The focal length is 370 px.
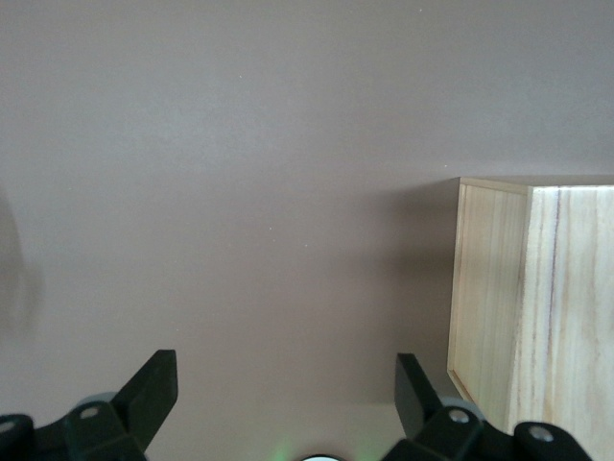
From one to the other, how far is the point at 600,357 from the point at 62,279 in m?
0.806

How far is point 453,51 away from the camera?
0.560 m

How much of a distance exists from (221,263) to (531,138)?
54.3 centimetres

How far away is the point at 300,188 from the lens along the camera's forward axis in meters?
0.608

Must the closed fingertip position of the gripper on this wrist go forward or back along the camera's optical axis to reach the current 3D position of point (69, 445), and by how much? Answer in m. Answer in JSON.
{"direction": "back", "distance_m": 0.072}

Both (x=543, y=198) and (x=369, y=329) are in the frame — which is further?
(x=369, y=329)

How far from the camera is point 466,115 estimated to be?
577 mm

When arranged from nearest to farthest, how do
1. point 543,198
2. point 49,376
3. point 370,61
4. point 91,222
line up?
1. point 543,198
2. point 370,61
3. point 91,222
4. point 49,376

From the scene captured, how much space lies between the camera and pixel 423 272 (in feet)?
2.060

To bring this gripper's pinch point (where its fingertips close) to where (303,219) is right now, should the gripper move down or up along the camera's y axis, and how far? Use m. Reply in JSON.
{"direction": "up", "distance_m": 0.087}

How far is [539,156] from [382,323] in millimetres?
372

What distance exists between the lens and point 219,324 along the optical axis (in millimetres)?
658

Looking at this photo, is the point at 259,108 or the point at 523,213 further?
the point at 259,108

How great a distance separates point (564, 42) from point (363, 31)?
302 mm

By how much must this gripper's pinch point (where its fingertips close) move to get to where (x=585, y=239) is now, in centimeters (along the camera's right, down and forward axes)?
(30.9, -5.7, 23.4)

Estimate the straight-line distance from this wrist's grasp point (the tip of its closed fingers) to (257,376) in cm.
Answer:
55.5

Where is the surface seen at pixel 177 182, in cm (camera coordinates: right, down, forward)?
(-21.9, -8.5, 61.2)

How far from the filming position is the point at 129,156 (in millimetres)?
606

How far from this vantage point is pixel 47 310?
2.175 ft

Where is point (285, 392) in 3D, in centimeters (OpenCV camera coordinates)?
(-4.5, 28.9, 68.0)

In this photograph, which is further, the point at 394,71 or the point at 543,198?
the point at 394,71

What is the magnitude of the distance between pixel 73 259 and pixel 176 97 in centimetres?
33.4

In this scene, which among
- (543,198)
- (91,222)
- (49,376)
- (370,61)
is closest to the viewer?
(543,198)

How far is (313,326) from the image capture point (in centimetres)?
65.3

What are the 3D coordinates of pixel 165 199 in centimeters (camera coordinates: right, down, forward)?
(-24.1, -5.9, 61.8)

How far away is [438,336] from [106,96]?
2.242 ft

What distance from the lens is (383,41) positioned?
0.560m
